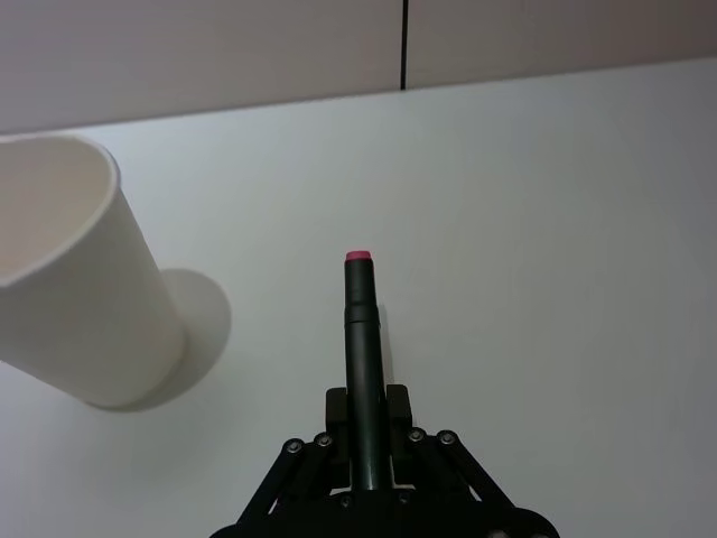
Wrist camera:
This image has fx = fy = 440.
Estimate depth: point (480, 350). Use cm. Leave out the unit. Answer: 23.7
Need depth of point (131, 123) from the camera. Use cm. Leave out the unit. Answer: 37.4
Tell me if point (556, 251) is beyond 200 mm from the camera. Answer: yes
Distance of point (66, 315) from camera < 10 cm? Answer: no
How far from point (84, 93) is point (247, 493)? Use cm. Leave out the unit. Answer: 34.5
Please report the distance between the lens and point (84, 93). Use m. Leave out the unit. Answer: 0.362
